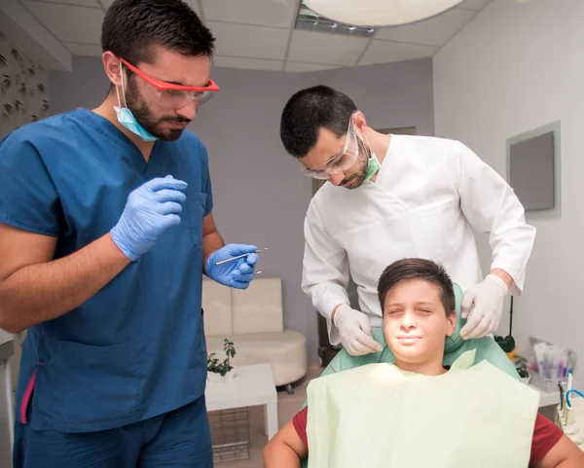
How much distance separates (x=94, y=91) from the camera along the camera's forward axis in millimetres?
3871

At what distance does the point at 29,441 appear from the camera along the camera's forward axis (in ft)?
3.28

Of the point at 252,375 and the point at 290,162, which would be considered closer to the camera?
the point at 252,375

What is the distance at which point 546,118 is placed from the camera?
2555 millimetres

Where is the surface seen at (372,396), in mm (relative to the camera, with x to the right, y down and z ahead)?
(213, 432, 1073)

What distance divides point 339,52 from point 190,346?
3.34 m

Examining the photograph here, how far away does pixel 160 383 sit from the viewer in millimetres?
1088

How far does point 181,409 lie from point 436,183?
105 centimetres

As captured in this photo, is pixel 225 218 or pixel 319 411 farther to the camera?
pixel 225 218

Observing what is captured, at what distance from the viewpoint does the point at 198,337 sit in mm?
1193

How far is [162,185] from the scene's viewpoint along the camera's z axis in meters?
0.96

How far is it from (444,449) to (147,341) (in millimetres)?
776

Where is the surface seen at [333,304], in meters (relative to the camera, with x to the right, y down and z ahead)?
(0.14, 0.24, 1.36)

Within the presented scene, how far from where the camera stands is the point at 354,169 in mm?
1311

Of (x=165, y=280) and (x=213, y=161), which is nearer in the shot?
(x=165, y=280)

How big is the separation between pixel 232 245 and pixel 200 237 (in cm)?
11

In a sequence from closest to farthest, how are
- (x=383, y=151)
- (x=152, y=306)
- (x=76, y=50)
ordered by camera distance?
1. (x=152, y=306)
2. (x=383, y=151)
3. (x=76, y=50)

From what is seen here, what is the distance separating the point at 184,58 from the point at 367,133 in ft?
2.16

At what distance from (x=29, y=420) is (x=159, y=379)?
1.04 ft

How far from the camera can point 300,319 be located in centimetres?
416

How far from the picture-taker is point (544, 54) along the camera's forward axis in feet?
8.34

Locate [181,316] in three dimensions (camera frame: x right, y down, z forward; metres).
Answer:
(-0.32, 0.24, 1.15)

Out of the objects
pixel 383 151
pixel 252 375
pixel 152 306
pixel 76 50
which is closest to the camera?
pixel 152 306
